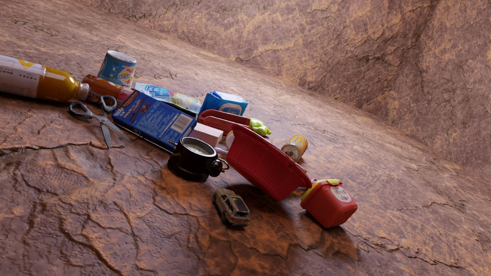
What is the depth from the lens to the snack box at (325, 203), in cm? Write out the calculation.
Opposite edges: (312, 184), (347, 219)
Physical size across the line of sight ≈ 10.0 cm
Apparent size = √((347 − 312)² + (219 − 184)²) = 49 px
Focal length ≈ 350 px
Distance from the camera = focal length × physical size / apparent size = 350 × 10.0 / 49 = 71.4 cm
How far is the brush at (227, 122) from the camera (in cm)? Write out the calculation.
Opposite edges: (199, 114), (248, 126)
Physical size across the line of sight ≈ 13.4 cm
Apparent size = √((248 − 199)² + (126 − 114)²) = 50 px
Distance from the camera = focal length × physical size / apparent size = 350 × 13.4 / 50 = 93.8 cm
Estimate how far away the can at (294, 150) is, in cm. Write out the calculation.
Opposite edges: (304, 136), (288, 156)
Physical size across the line of sight ≈ 7.2 cm
Apparent size = √((304 − 288)² + (156 − 136)²) = 26 px
Distance from the camera = focal length × physical size / apparent size = 350 × 7.2 / 26 = 96.9 cm
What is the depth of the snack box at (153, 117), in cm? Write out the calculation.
Opposite edges: (122, 102), (187, 136)
Physical size across the line of sight ≈ 15.5 cm
Apparent size = √((187 − 122)² + (136 − 102)²) = 73 px
Distance from the camera = focal length × physical size / apparent size = 350 × 15.5 / 73 = 74.3 cm
